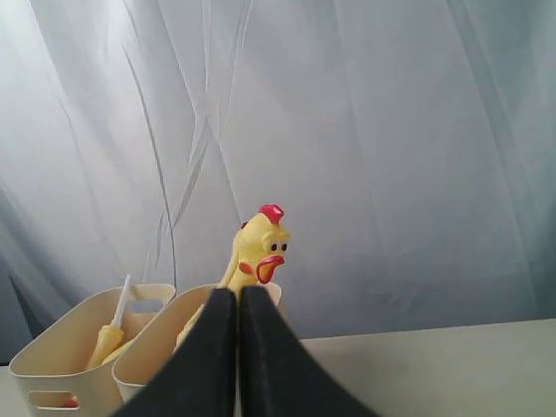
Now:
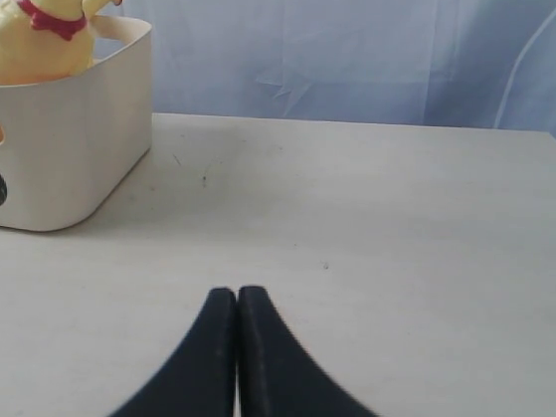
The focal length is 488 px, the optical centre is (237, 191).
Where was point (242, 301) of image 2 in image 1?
on the gripper
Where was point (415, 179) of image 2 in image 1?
[538, 385]
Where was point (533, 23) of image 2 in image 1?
out of view
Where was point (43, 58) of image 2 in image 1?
hidden
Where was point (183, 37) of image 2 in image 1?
[300, 267]
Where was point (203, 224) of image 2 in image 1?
out of view
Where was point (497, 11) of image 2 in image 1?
out of view
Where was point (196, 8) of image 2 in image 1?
[307, 245]
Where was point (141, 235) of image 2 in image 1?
out of view
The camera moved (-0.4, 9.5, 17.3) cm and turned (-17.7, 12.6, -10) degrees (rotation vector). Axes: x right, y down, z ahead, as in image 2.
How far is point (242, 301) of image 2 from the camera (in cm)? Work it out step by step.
Same point in image 1: it moves with the camera, so can't triangulate
Depth by eye: about 10.8 cm
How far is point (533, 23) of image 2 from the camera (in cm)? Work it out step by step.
Same point in image 1: out of view, so can't triangulate
Depth by eye: about 70.6 cm
